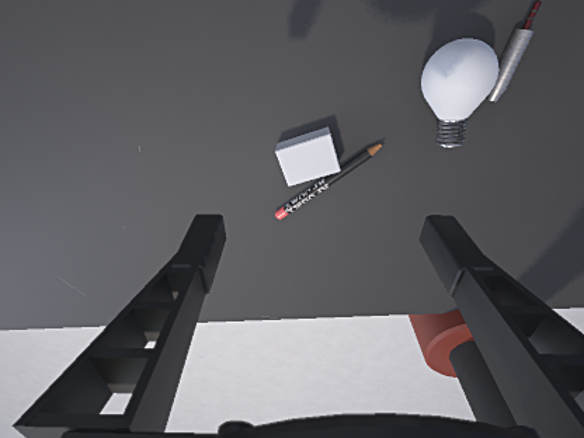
(1) Say which is nearer to the lens: the pen @ <327, 181> or the bulb @ <458, 86>.
Solution: The bulb
(2) Where along the depth axis is the plug @ <513, 55>, counting from the camera? Give it in cm.
Solution: 17.5 cm
(3) Compare the depth of the block @ <308, 156> and pixel <70, 194>; which is closer to the camera?
Solution: The block @ <308, 156>
